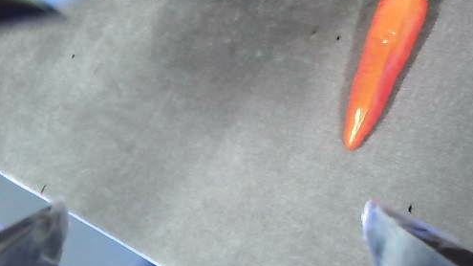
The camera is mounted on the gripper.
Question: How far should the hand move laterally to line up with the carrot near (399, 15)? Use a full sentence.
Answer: Seen from the wrist camera, the carrot near (399, 15) is offset from the fingertips by 14.6 centimetres to the right.

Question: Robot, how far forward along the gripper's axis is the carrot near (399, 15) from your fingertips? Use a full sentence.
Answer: The axial distance from the jaws to the carrot near (399, 15) is 24.2 centimetres.

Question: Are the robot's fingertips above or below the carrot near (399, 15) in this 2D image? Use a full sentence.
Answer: In the 2D image, the robot's fingertips are below the carrot near (399, 15).

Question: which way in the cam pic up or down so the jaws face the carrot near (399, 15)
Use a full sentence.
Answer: From the wrist cam's viewpoint, getting the tool on the carrot near (399, 15) means going up.

